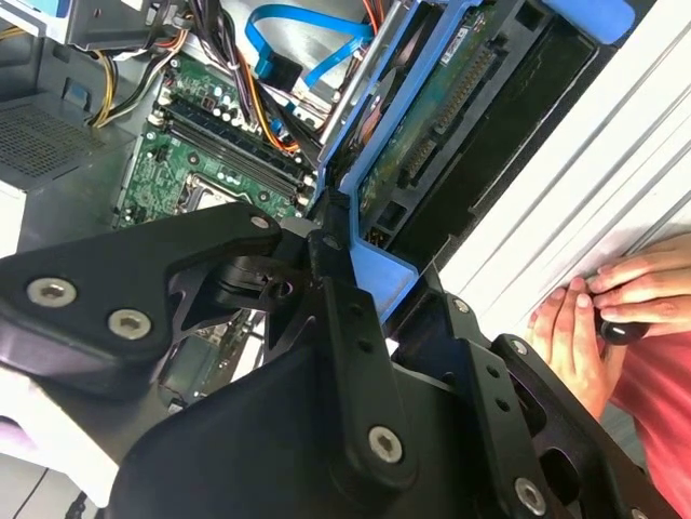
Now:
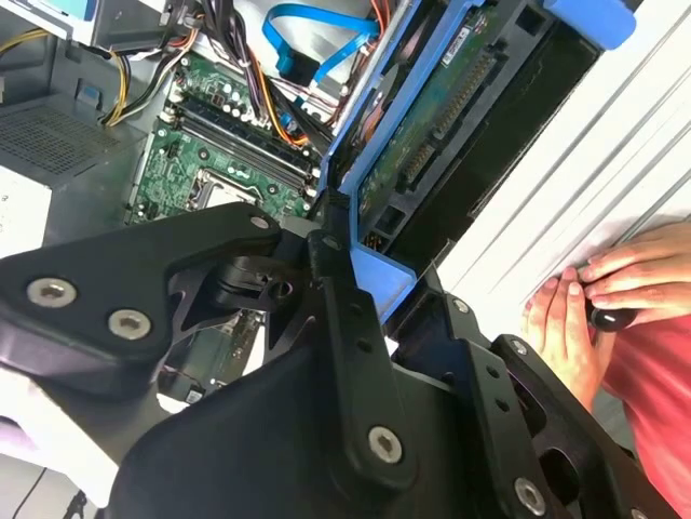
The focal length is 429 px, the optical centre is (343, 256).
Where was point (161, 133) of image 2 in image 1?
[150, 136]
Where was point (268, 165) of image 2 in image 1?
[259, 172]
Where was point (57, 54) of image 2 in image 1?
[44, 53]
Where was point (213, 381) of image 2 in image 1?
[196, 393]
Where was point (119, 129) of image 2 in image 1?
[107, 130]
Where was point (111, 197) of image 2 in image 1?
[99, 200]
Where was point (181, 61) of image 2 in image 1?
[171, 62]
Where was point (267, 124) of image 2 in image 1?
[257, 130]
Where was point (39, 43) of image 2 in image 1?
[24, 41]
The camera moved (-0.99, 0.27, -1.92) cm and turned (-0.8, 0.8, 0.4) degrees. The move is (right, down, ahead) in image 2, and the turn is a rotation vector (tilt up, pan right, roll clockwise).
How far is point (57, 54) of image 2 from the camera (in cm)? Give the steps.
Match in image 1: (44, 53)
Lens distortion: small
Corrected for the turn = (44, 53) rotated by (0.8, -0.8, -0.4) degrees = (31, 46)
Disparity in x = 31 − 57 = -26 px
Pixels from centre = 31 − 343 = -312 px
Depth = (focal length × move right − pixels from centre × move ahead) ÷ disparity = (429 × (-0.99) − (-312) × (-1.92)) ÷ (-26) = (-424.71 − 599.04) ÷ (-26) = -1023.75 ÷ (-26) = 39.4 cm
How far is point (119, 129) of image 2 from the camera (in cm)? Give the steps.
Match in image 1: (107, 130)
Lens distortion: small
Corrected for the turn = (107, 130) rotated by (0.8, -0.8, -0.4) degrees = (97, 124)
Disparity in x = 97 − 119 = -22 px
Pixels from centre = 97 − 343 = -246 px
Depth = (focal length × move right − pixels from centre × move ahead) ÷ disparity = (429 × (-0.99) − (-246) × (-1.92)) ÷ (-22) = (-424.71 − 472.32) ÷ (-22) = -897.03 ÷ (-22) = 40.8 cm
